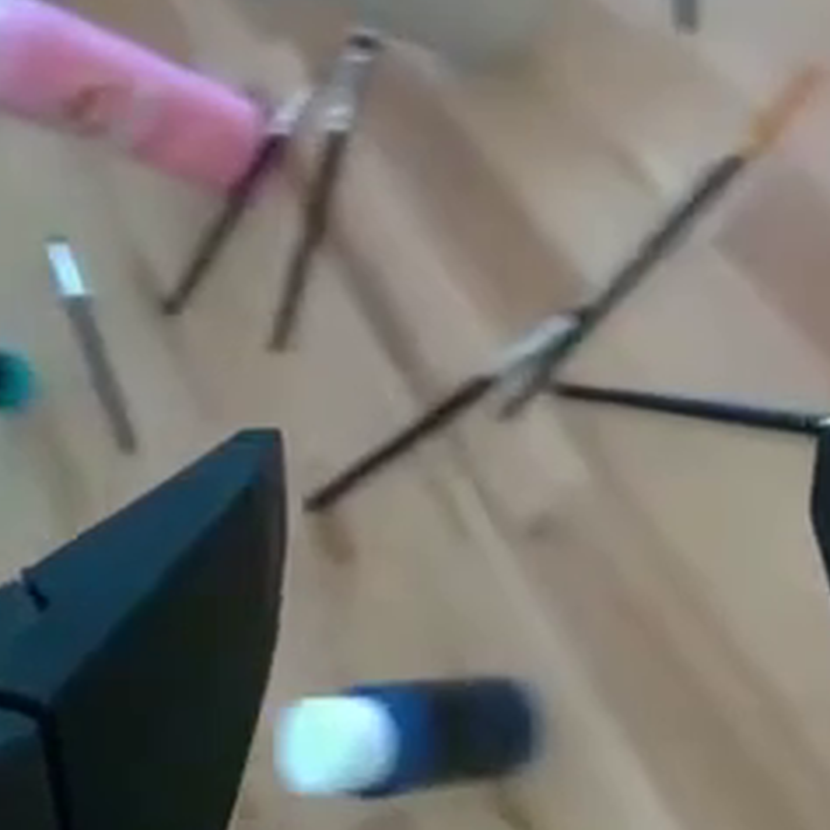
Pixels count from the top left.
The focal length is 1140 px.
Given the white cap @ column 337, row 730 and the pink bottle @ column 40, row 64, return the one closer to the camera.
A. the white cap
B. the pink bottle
A.
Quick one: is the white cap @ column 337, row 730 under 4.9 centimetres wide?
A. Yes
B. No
A.
